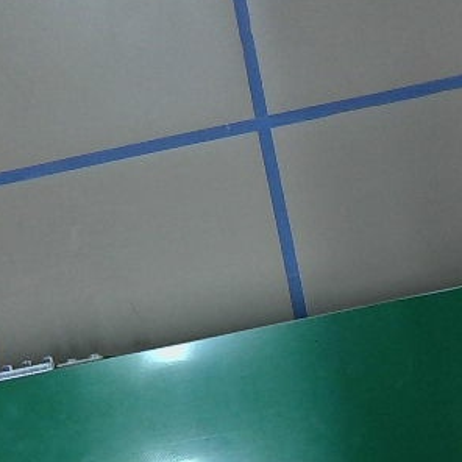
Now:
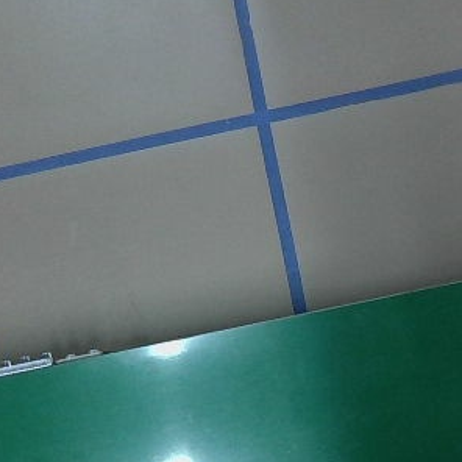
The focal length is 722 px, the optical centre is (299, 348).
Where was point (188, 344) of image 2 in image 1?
[188, 348]
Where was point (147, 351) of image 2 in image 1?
[147, 356]
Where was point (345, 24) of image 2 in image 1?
[346, 29]
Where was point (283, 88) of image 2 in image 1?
[283, 93]
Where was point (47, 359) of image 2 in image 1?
[48, 364]
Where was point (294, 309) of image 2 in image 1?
[294, 314]
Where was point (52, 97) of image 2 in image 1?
[53, 102]
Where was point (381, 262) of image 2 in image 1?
[381, 267]
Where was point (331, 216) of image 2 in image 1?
[332, 220]
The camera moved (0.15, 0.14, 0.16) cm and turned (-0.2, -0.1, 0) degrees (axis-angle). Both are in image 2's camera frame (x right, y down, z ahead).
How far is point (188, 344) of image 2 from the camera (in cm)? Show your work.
In image 1: (188, 348)
Lens distortion: small
Corrected for the turn = (188, 348) rotated by (0.2, 0.1, 0) degrees = (189, 345)
Parallax in x = 189 - 188 = 1 px, too small to triangulate
Depth ≈ 46.9 cm
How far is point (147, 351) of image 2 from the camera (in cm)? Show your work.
In image 1: (147, 356)
Lens distortion: small
Corrected for the turn = (147, 356) rotated by (0.2, 0.1, 0) degrees = (148, 353)
Parallax in y = 353 - 351 = 2 px, too small to triangulate
Depth ≈ 47.1 cm
